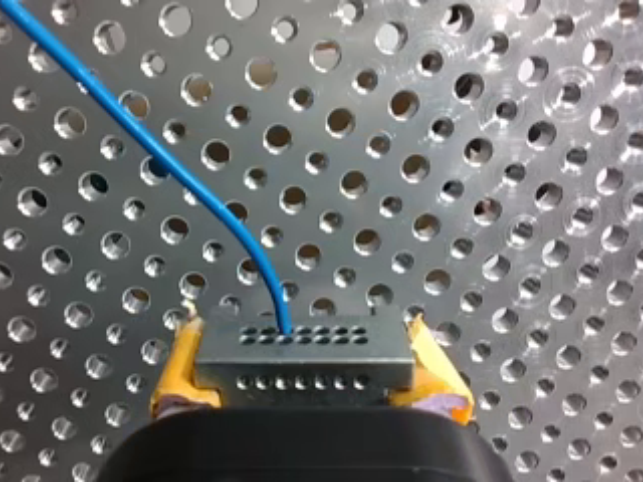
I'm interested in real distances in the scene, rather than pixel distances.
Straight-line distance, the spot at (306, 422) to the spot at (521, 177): fourteen centimetres.
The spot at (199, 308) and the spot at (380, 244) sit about seven centimetres from each other.
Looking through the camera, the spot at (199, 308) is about twenty centimetres away.
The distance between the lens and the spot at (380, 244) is twenty centimetres.
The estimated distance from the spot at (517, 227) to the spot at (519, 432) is eight centimetres.
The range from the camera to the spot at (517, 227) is twenty-one centimetres.
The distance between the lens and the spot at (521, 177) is twenty centimetres.
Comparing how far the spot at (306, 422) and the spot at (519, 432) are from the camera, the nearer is the spot at (306, 422).
